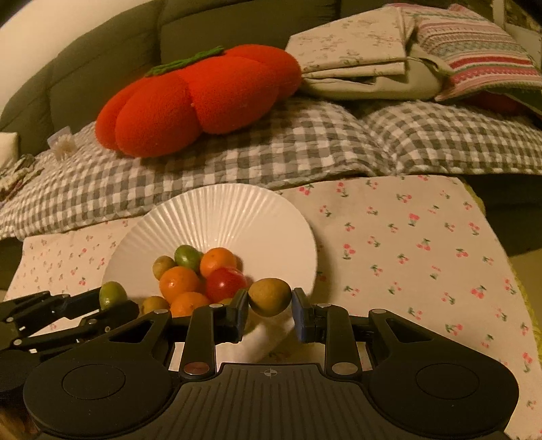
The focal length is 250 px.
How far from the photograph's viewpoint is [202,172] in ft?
1.065

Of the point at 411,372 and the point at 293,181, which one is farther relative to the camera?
the point at 293,181

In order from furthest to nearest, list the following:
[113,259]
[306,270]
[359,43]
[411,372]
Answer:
[359,43]
[113,259]
[306,270]
[411,372]

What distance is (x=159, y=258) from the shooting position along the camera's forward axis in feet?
0.778

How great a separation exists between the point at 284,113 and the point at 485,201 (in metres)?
0.393

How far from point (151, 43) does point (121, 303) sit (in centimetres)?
87.2

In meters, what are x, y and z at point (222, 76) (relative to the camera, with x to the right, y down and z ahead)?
(-0.063, -0.203, 0.274)

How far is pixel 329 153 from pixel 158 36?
0.792 meters

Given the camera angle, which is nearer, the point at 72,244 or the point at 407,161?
the point at 407,161

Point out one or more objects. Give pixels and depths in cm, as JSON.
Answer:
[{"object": "white ribbed plate", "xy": [230, 217], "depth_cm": 26.9}, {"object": "brown-yellow fruit", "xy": [270, 296], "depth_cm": 13.2}]

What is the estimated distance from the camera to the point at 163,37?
59.7cm

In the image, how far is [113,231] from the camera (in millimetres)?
329

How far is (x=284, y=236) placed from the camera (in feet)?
0.755

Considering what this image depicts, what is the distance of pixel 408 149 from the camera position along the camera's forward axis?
296 millimetres

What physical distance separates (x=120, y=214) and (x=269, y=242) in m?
0.246

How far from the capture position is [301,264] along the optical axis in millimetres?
202

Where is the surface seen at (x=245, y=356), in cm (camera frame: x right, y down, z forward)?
(-1.8, 8.3, 15.7)

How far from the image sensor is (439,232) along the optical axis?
0.755ft
